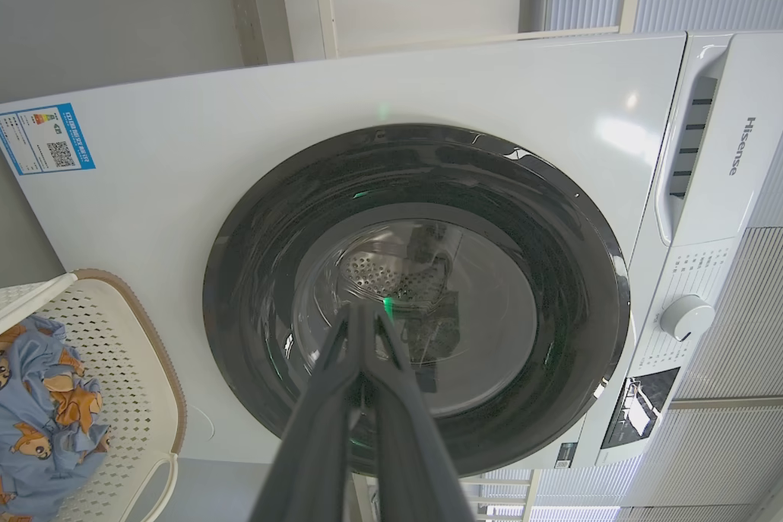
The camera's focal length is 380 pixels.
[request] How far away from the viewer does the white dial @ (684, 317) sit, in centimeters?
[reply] 39.1cm
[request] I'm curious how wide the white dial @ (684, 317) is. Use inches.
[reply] 2.0in
